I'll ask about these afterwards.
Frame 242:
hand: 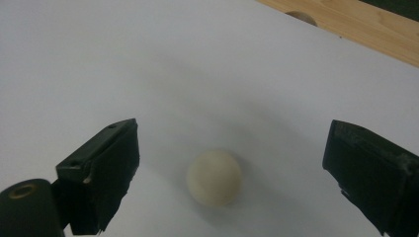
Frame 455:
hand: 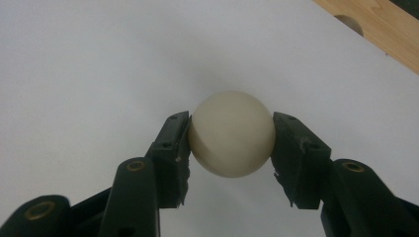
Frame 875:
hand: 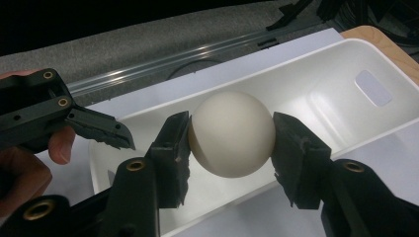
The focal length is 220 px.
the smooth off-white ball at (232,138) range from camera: 8.8 cm.
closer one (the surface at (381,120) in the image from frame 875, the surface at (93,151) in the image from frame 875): The surface at (93,151) in the image from frame 875.
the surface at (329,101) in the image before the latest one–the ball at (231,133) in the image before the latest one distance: 17.8 cm.
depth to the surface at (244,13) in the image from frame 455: 23.6 cm.
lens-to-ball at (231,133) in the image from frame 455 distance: 8.8 cm.
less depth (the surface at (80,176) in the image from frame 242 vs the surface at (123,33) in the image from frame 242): The surface at (80,176) in the image from frame 242.
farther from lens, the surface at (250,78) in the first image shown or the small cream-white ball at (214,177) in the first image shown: The surface at (250,78) in the first image shown.
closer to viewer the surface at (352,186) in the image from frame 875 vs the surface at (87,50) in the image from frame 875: The surface at (352,186) in the image from frame 875.
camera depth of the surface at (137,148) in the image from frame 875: 22.4 cm.
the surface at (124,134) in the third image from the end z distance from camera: 7.3 cm.
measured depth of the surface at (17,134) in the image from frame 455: 18.6 cm.
